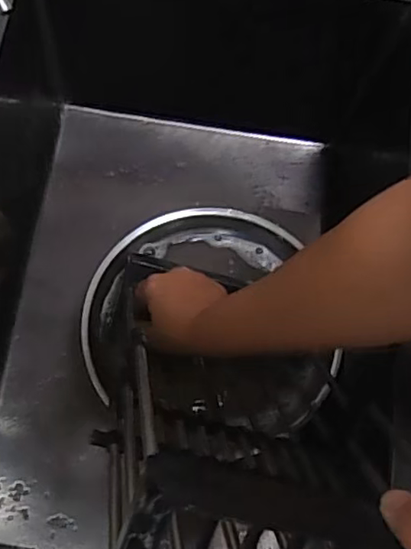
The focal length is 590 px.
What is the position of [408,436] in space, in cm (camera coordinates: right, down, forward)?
(12.9, 10.8, 39.0)

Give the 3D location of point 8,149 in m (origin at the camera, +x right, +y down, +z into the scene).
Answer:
(-0.218, -0.134, 0.640)

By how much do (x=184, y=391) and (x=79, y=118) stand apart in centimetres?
37.0

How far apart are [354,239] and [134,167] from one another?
0.440 meters

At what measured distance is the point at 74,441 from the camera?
1.932 feet

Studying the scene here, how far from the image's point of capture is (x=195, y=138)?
2.383 ft

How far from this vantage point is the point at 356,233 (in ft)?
1.153

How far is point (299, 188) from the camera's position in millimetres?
727

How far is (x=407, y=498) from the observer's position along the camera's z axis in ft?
0.800

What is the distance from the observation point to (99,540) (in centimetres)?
55.1

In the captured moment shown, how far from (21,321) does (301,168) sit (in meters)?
0.371

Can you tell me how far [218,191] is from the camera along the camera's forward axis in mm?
729

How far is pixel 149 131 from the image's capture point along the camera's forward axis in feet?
2.384

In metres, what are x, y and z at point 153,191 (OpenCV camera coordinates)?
(-0.067, -0.096, 0.726)

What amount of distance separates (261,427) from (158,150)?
36.3 centimetres

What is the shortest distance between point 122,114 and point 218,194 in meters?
0.149

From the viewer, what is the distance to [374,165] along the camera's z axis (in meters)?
0.720
